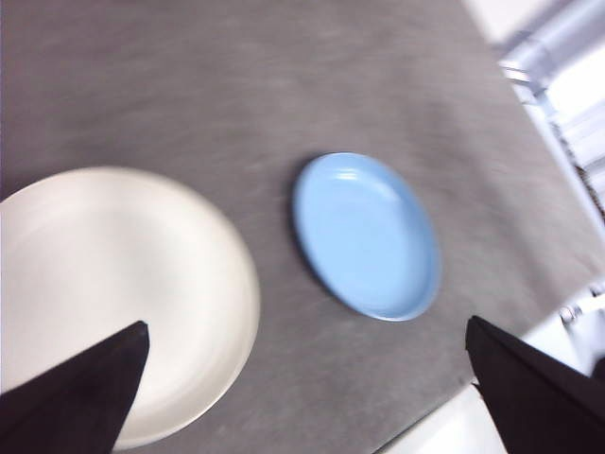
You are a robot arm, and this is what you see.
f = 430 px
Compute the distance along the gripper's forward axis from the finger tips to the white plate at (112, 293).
18.2 cm

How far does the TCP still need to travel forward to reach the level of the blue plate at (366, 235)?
36.0 cm

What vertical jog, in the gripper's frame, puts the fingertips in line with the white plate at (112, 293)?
9.0 cm down

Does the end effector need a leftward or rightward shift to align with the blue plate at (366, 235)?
Right

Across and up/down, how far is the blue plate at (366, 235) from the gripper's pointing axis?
6.5 cm right and 11.2 cm down

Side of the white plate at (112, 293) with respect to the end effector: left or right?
Left

